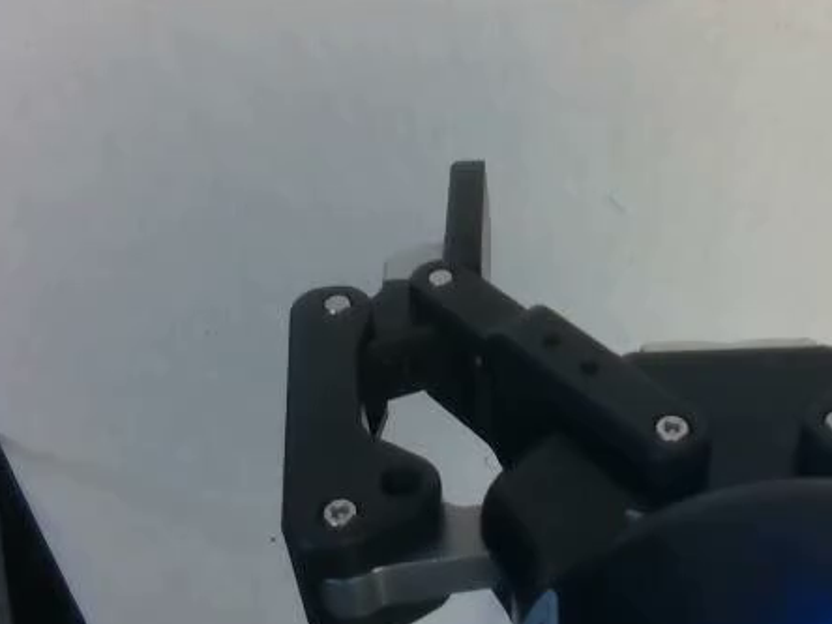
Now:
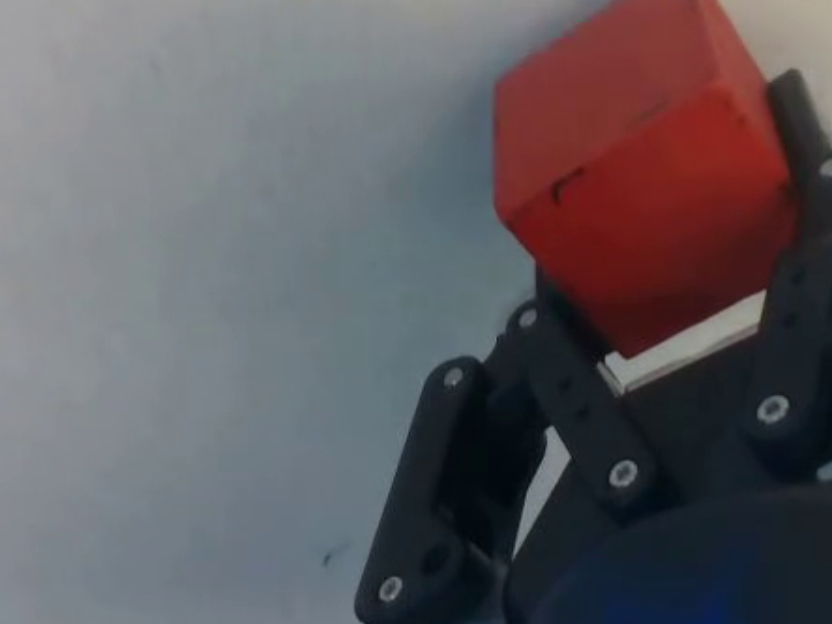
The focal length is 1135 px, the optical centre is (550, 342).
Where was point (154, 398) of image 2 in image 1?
[329, 91]
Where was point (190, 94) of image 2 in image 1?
out of view
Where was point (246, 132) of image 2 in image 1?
out of view
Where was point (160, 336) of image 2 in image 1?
[343, 32]
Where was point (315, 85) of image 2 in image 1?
out of view
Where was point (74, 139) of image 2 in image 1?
out of view
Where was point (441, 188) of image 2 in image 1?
out of view
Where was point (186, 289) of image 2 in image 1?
out of view
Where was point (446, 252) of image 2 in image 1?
out of view
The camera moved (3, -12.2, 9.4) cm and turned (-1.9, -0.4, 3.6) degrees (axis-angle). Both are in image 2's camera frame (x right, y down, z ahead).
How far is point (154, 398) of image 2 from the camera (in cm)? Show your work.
Match in image 1: (329, 91)
Lens distortion: small
Corrected for the turn = (329, 91) rotated by (1.9, 0.4, -3.6) degrees = (319, 66)
Disparity in y = 66 - 398 = -332 px
Pixels from centre = 66 - 342 = -276 px
Depth = (focal length * move down - pixels from centre * move ahead) / disparity = (1135 * (-12.2) - (-276) * 9.4) / (-332) = (-13847 - (-2594.4)) / (-332) = -11252.6 / (-332) = 33.9 cm
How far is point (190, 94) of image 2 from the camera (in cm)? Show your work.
Match in image 1: out of view, so can't triangulate
Estimated depth ≈ 27.3 cm
